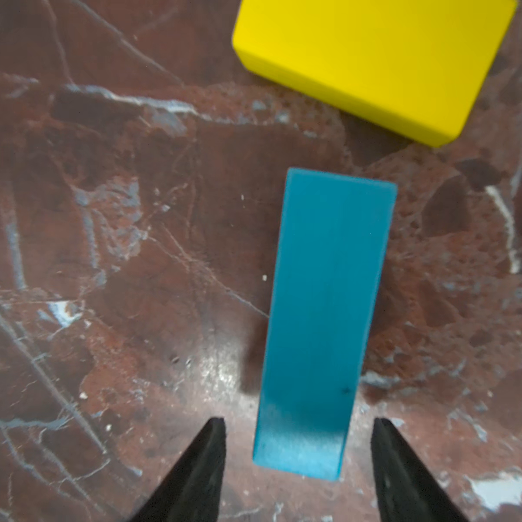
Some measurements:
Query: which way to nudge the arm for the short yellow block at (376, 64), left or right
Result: right
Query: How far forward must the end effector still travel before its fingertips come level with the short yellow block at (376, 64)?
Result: 20 millimeters
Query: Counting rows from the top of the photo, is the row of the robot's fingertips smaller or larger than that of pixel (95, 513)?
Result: smaller
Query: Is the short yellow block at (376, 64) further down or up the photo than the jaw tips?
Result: up
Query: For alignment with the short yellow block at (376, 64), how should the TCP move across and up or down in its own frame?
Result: right by 18 millimeters, then up by 96 millimeters
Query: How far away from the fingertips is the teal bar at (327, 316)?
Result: 39 millimeters
